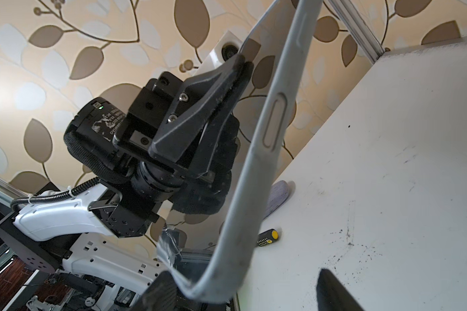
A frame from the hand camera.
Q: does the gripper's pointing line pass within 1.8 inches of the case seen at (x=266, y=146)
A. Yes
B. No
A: B
